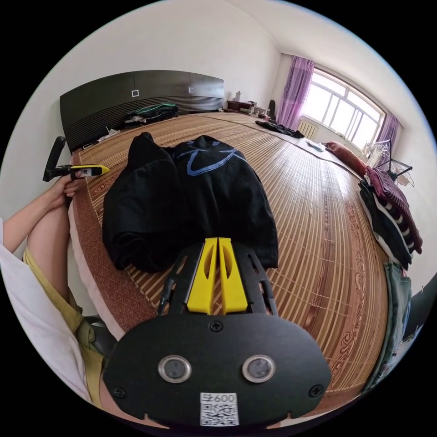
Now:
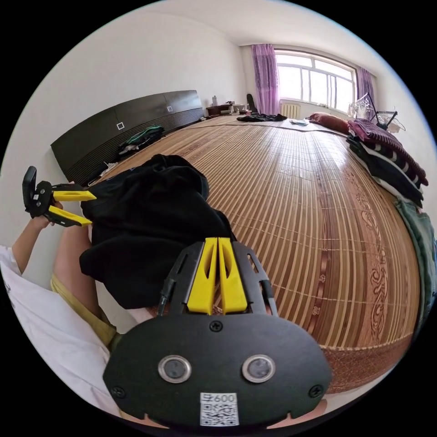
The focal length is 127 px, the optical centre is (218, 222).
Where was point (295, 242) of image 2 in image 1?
[290, 292]
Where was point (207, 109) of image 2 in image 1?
[228, 102]
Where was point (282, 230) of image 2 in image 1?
[281, 276]
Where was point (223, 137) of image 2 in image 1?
[238, 138]
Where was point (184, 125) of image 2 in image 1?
[199, 111]
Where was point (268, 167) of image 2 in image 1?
[280, 192]
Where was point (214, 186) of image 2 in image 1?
hidden
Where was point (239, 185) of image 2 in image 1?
hidden
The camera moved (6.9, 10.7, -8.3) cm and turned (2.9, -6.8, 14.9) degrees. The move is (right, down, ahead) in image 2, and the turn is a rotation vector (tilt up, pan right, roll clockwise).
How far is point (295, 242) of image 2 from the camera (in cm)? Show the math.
Same point in image 1: (290, 292)
Lens distortion: too large to triangulate
Estimated depth ≈ 38.5 cm
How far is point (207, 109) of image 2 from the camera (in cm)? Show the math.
Same point in image 1: (228, 102)
Lens distortion: too large to triangulate
Estimated depth ≈ 363.3 cm
